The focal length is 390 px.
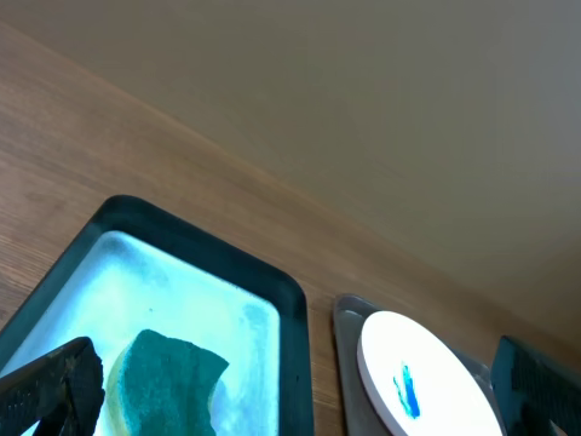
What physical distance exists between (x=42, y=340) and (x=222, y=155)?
0.385 metres

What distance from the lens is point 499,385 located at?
0.090 metres

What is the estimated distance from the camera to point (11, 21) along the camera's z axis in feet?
1.653

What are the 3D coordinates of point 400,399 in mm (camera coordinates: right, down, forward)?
(108, 178, 381)

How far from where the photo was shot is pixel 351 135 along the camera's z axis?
0.606 m

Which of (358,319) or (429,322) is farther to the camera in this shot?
(429,322)

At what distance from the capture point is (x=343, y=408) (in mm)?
335

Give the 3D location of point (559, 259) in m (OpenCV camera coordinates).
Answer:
(0.531, 0.082, 0.758)

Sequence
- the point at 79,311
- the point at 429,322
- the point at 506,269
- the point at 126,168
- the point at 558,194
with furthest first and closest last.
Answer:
the point at 506,269 > the point at 558,194 > the point at 429,322 > the point at 126,168 > the point at 79,311

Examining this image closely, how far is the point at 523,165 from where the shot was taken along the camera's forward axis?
643mm

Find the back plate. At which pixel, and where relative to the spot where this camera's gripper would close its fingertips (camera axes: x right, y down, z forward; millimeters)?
[424,388], offset (143, 149, 321)

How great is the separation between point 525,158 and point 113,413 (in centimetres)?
67.6

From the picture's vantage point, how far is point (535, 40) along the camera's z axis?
0.537m

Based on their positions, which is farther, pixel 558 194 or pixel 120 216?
pixel 558 194

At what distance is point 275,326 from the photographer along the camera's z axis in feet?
1.157

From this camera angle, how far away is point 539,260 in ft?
2.486

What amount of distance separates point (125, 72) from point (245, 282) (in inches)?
14.57
